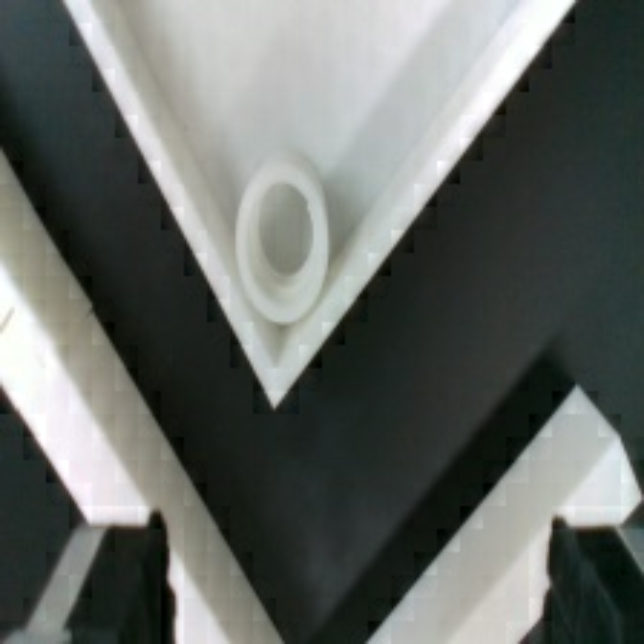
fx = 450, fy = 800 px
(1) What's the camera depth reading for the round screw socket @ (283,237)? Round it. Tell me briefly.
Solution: It's roughly 18 centimeters from the lens.
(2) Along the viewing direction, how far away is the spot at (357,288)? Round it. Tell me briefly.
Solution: 16 centimeters or so.
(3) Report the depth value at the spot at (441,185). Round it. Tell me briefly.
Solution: It's roughly 18 centimeters from the lens.
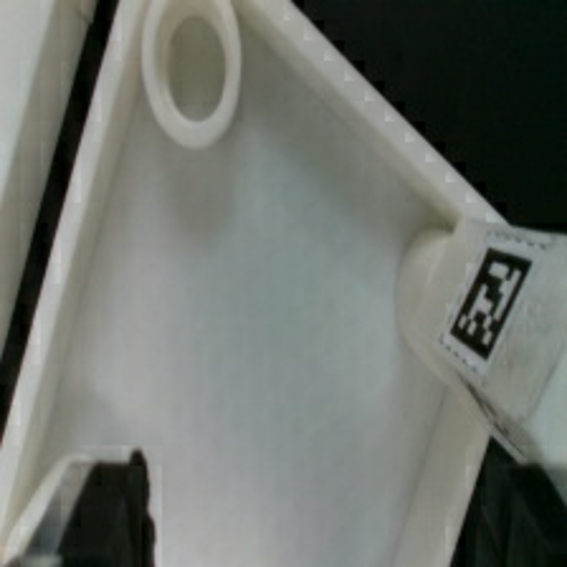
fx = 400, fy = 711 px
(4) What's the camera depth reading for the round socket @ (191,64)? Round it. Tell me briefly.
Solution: It's roughly 16 centimeters from the lens.
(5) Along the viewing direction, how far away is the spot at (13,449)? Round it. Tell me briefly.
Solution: 14 centimeters or so.
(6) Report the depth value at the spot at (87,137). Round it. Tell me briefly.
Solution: It's roughly 14 centimeters from the lens.
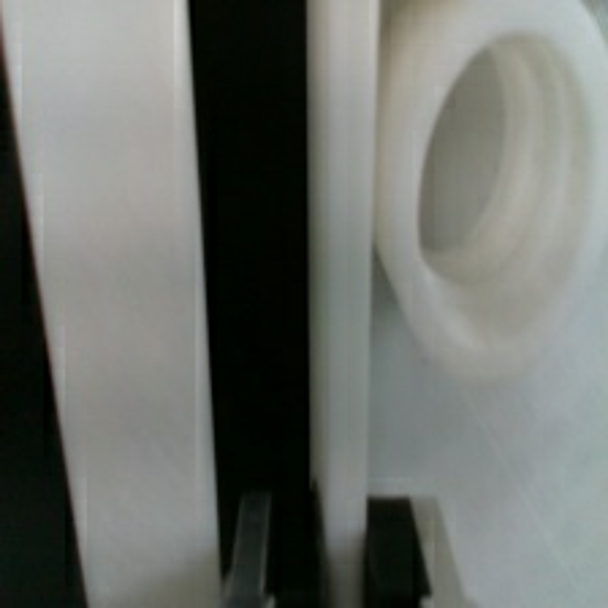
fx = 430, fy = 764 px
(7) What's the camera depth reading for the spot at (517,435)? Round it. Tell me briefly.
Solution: It's roughly 10 centimeters from the lens.
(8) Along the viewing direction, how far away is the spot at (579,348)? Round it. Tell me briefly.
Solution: 10 centimeters or so.
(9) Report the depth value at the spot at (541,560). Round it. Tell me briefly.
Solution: It's roughly 11 centimeters from the lens.
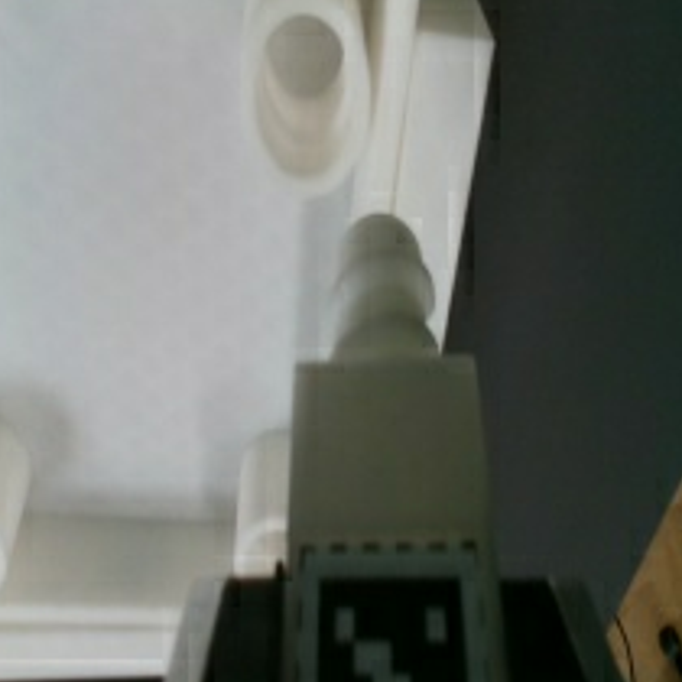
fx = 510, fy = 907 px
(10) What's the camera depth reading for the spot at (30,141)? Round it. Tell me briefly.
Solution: It's roughly 16 centimeters from the lens.
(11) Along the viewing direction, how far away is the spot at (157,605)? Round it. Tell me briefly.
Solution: 21 centimeters or so.
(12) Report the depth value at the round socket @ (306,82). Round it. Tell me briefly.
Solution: It's roughly 16 centimeters from the lens.
